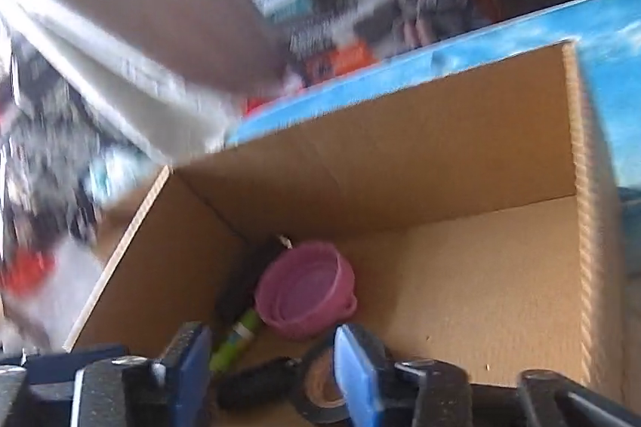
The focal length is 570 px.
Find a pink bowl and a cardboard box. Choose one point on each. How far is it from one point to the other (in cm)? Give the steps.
Pink bowl: at (306, 292), depth ~ 40.8 cm
Cardboard box: at (466, 194), depth ~ 36.1 cm
Gap in the image plane ~ 12.5 cm
Depth gap = 40.8 - 36.1 = 4.7 cm
Straight-line distance = sqrt(gap in the image plane**2 + depth gap**2) = sqrt(12.5**2 + 4.7**2) = 13.4 cm
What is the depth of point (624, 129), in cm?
33.8
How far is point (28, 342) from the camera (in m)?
1.638
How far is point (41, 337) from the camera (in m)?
1.664
